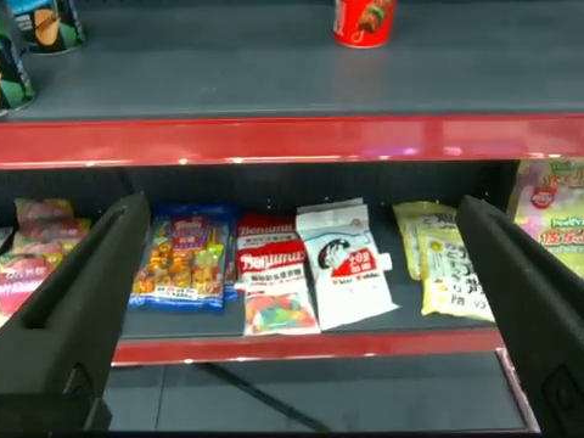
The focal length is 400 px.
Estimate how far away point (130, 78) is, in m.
0.403
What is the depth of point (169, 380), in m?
0.991
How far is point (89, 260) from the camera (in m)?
0.094
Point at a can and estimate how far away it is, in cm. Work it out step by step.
Location: (369, 20)
Opposite edges: (335, 24), (391, 24)
Span in the image = 391 - 335 = 56 px
Physical span ≈ 6.2 cm
Distance = focal length * physical span / span in the image = 400 * 6.2 / 56 = 44.3 cm
